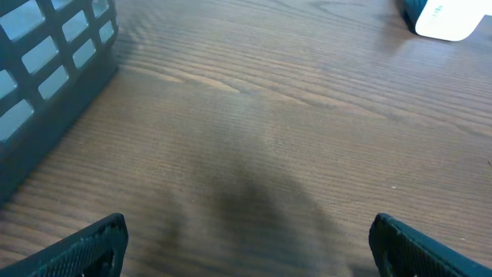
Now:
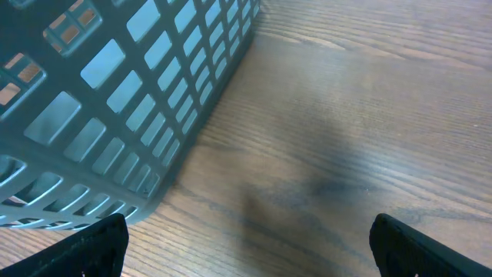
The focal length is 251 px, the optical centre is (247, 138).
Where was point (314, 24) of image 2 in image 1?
[200, 60]
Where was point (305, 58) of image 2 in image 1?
[187, 102]
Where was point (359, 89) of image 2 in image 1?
[257, 145]
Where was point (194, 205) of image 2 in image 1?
out of view
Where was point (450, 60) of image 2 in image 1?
[353, 107]
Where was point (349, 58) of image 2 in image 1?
[244, 103]
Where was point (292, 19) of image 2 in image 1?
[173, 52]
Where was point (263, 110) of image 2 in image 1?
[113, 184]
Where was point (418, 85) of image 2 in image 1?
[326, 138]
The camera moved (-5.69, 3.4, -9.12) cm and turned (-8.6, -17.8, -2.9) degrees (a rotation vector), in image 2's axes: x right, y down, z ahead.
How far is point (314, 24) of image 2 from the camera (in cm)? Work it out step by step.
In image 1: (200, 60)
Lens distortion: small
Without the rotation = (200, 60) rotated by (8.6, 17.8, 2.9) degrees = (284, 16)
Parallax in x = 284 - 314 = -30 px
Pixels from centre = 284 - 247 = 37 px
Depth = (focal length × move right - pixels from centre × move ahead) / parallax = (251 × (-5.69) - 37 × (-9.12)) / (-30) = (-1428.19 - (-337.44)) / (-30) = -1090.75 / (-30) = 36.4 cm
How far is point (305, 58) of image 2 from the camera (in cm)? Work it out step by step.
In image 1: (187, 102)
Lens distortion: small
Without the rotation = (187, 102) rotated by (8.6, 17.8, 2.9) degrees = (268, 62)
Parallax in x = 268 - 305 = -37 px
Pixels from centre = 268 - 247 = 21 px
Depth = (focal length × move right - pixels from centre × move ahead) / parallax = (251 × (-5.69) - 21 × (-9.12)) / (-37) = (-1428.19 - (-191.52)) / (-37) = -1236.67 / (-37) = 33.4 cm
